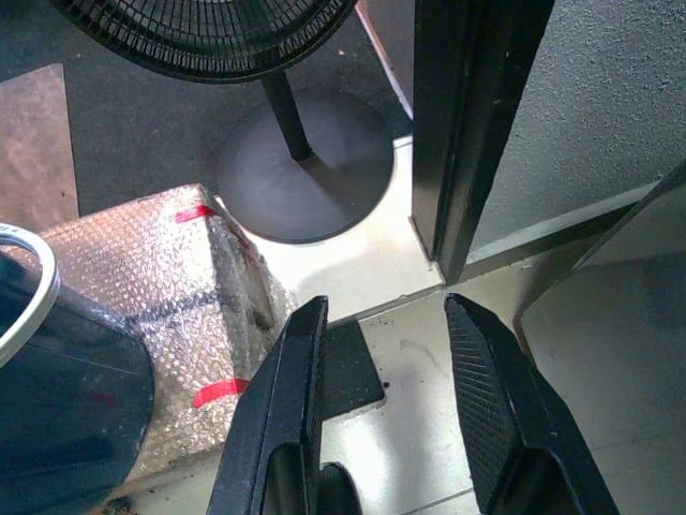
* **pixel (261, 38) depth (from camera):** 46.8 cm
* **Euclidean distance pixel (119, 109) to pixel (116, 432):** 77.5 cm
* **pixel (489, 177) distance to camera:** 44.5 cm
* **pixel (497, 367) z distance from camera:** 8.0 cm
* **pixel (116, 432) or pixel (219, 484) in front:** pixel (219, 484)
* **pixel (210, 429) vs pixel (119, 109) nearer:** pixel (210, 429)
